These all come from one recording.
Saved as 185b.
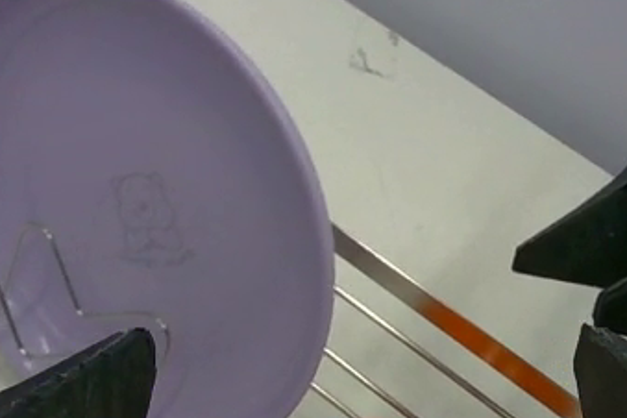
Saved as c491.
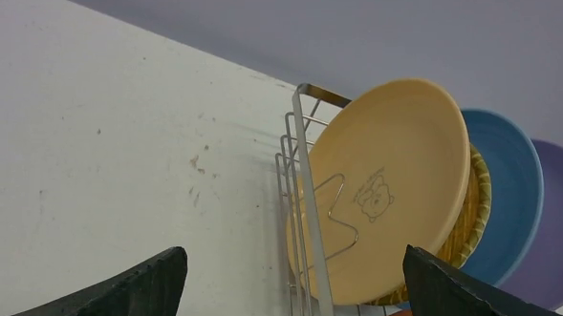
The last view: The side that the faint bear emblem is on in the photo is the right.
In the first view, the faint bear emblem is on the left.
